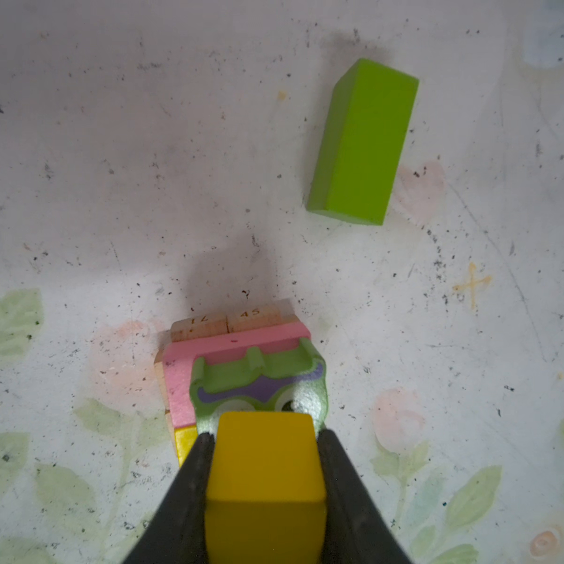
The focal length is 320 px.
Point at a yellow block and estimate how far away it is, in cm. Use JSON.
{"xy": [266, 510], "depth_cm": 7.1}
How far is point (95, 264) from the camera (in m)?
0.154
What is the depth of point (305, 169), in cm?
16.4
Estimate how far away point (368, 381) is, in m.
0.189
